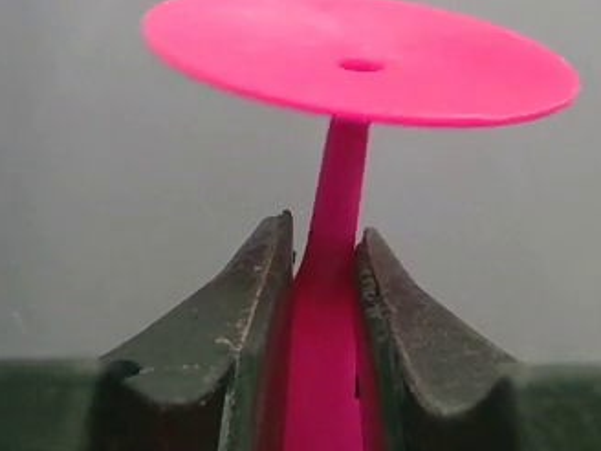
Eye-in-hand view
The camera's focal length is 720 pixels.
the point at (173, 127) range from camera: 75.5 cm
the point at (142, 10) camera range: 70.8 cm
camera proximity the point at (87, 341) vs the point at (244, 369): the point at (244, 369)
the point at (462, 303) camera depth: 79.7 cm
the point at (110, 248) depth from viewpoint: 81.8 cm
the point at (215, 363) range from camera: 8.0 cm
